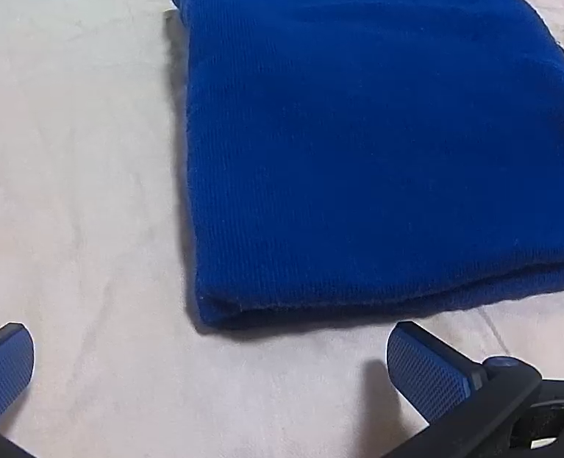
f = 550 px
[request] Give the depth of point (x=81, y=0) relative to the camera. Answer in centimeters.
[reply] Approximately 37.4 cm
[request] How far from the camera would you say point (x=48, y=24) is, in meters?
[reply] Approximately 0.341 m
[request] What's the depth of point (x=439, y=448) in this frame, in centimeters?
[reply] Approximately 7.3 cm
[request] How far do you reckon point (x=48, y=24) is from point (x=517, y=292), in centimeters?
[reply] Approximately 33.6 cm
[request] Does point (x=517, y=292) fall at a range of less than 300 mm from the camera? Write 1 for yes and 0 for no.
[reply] 1
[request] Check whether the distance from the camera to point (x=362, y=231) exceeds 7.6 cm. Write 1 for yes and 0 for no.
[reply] 1
